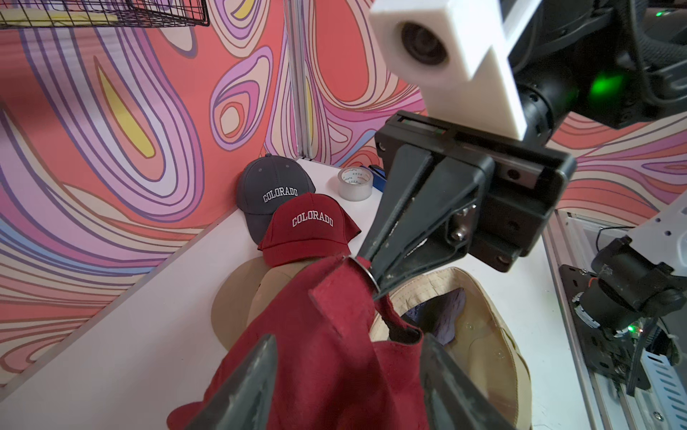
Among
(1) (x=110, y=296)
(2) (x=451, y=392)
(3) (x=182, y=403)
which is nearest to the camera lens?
(2) (x=451, y=392)

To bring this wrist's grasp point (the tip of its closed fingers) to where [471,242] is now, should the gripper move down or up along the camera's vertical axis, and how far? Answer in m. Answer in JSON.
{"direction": "up", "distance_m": 0.032}

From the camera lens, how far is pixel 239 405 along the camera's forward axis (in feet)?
0.22

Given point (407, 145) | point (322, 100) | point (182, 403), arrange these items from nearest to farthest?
point (407, 145) → point (182, 403) → point (322, 100)

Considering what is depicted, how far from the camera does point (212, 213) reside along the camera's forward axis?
59.6 centimetres

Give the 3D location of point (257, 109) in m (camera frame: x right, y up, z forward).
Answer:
(-0.237, 0.260, 0.651)

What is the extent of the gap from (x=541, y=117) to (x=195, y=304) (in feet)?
1.68

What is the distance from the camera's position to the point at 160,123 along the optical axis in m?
0.45

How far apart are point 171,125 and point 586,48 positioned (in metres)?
0.58

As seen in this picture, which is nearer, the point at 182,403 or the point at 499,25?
the point at 499,25

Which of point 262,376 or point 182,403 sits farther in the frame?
point 182,403

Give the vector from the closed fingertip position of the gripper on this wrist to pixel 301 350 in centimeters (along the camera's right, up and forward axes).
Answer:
(-1.8, -0.4, 0.5)

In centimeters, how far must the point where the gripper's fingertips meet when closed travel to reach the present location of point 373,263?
4.2

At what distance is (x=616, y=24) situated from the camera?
0.15 meters

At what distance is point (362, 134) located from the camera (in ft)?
2.51

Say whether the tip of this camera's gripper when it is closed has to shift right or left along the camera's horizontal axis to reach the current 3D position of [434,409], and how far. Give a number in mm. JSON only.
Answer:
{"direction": "right", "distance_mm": 30}

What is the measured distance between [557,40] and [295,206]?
0.41 meters

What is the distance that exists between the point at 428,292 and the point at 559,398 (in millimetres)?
220

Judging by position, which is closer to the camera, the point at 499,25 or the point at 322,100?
the point at 499,25

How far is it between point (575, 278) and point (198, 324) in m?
0.69

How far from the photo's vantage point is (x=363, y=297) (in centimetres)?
11.4

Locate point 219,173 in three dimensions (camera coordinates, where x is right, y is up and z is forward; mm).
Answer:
(-306, 88, 588)

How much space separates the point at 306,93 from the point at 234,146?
30.4 centimetres

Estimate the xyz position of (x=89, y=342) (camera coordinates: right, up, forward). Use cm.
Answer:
(-39.0, -18.8, 36.7)

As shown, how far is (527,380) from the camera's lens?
207mm

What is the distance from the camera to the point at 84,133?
358 millimetres

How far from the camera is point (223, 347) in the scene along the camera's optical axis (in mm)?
366
